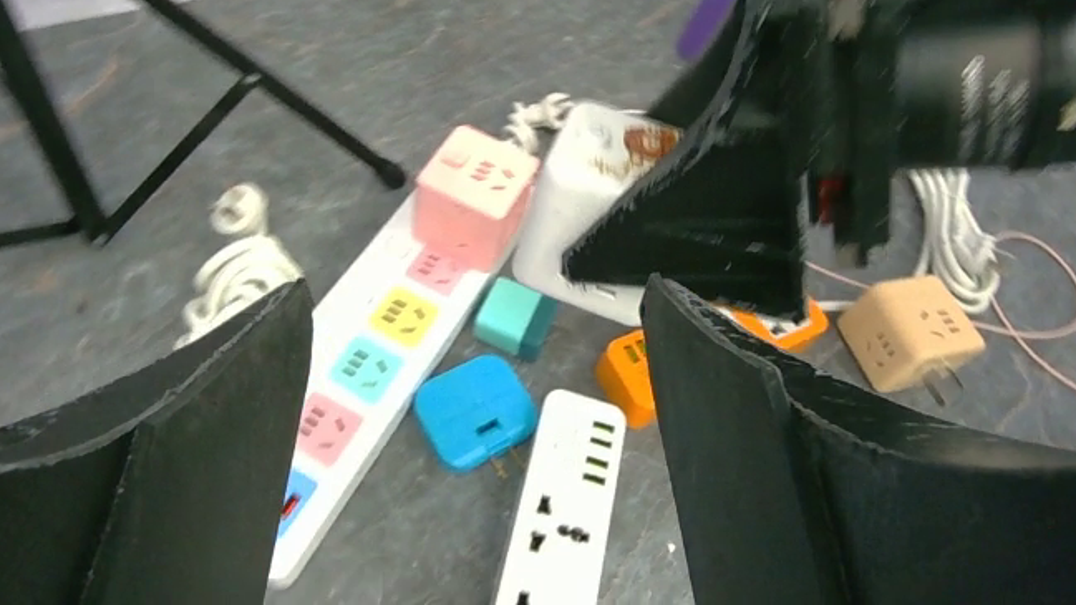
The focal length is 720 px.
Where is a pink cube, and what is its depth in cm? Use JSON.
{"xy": [479, 173], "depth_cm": 44.4}
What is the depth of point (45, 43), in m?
0.590
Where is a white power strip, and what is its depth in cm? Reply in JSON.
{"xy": [552, 564], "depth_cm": 36.4}
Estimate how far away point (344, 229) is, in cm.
51.3
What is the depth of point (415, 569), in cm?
38.1
